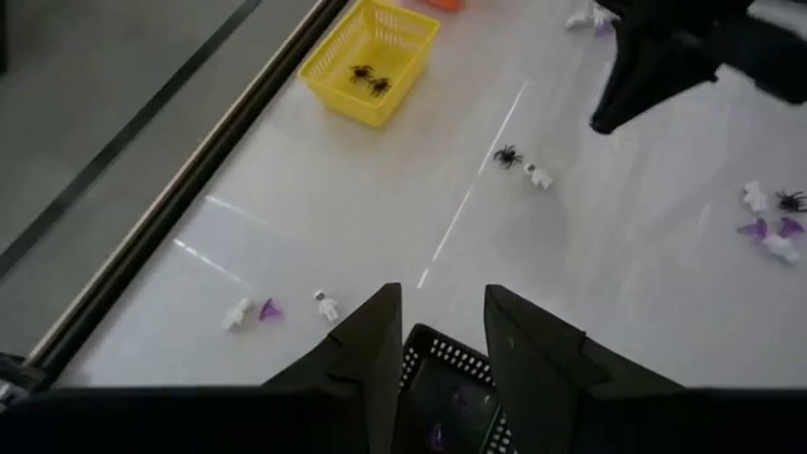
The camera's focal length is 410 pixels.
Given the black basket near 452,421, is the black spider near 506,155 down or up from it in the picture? up
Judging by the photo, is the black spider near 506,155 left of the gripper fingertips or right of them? right
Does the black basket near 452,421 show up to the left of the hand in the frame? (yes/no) no
